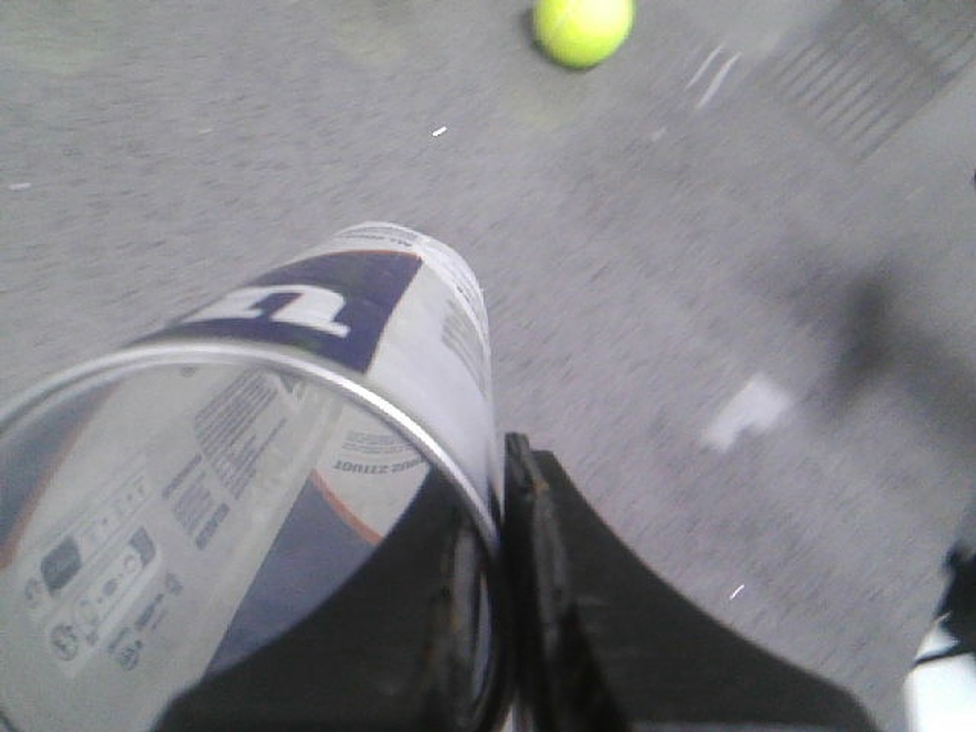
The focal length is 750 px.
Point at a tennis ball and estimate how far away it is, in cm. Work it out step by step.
Position in the image: (577, 31)
Edge pixels: (536, 34), (627, 34)
Apparent span = 627 - 536 = 91 px
Actual span ≈ 6.4 cm
Distance from the camera = focal length × actual span / apparent span = 750 × 6.4 / 91 = 52.7 cm
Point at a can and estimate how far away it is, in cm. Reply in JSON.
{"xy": [249, 499], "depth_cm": 16.3}
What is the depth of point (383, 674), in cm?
6.1
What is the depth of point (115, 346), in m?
0.312
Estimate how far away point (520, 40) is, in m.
0.534
